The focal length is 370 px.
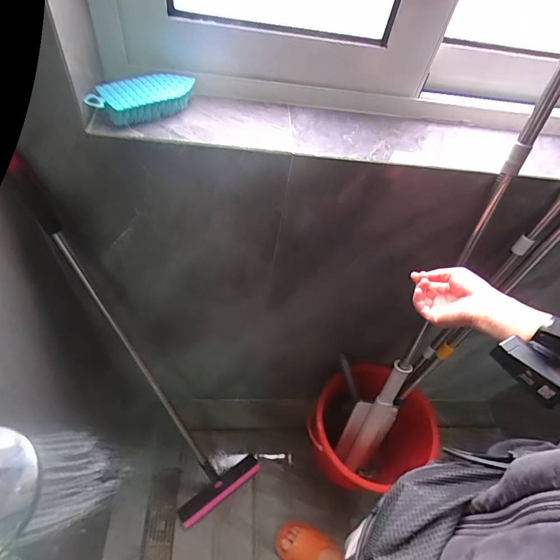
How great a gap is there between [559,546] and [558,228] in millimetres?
555

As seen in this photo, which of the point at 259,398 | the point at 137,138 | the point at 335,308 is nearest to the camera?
the point at 137,138

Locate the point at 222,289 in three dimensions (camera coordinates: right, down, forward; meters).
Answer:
(-0.116, 0.019, 0.741)

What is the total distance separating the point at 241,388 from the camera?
1.185 metres

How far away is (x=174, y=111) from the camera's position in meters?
0.502

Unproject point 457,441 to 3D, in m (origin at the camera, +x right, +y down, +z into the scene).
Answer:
(0.610, 0.556, 1.264)

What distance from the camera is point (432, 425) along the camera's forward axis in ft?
3.410

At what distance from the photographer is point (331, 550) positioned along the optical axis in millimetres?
992

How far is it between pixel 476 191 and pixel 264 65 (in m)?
0.372

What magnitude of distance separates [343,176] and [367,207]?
0.074m

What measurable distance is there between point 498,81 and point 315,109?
0.346 metres

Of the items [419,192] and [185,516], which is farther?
[185,516]

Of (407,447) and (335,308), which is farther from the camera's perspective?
(407,447)

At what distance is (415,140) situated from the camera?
22.23 inches

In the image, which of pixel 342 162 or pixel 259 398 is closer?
pixel 342 162

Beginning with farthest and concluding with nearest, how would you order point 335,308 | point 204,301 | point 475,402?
1. point 475,402
2. point 335,308
3. point 204,301

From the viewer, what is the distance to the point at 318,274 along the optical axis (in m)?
0.732

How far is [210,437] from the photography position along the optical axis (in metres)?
1.188

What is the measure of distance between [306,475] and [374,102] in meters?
1.065

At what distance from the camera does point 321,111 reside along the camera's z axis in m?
0.568

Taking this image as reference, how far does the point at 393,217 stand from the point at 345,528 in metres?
0.978

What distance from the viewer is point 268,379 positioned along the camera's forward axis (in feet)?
3.734

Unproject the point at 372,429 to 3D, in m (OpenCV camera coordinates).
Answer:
(0.246, 0.398, 0.976)
